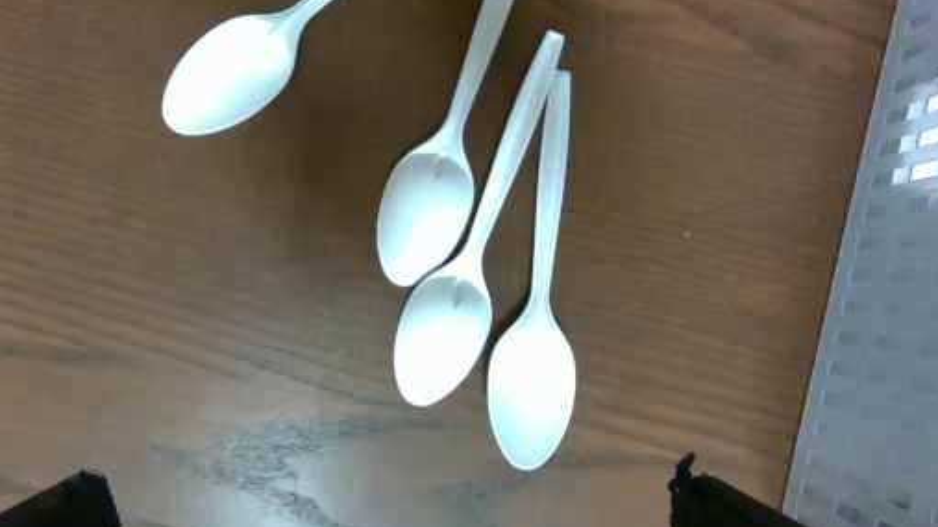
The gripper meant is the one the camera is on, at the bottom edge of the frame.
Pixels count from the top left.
left or right of the gripper, the spoon near (232, 71)?
1. left
2. right
1. left
What is the remaining forward travel for the fingers to reach the spoon near (232, 71)?
1. 19 cm
2. 12 cm
1. 19 cm
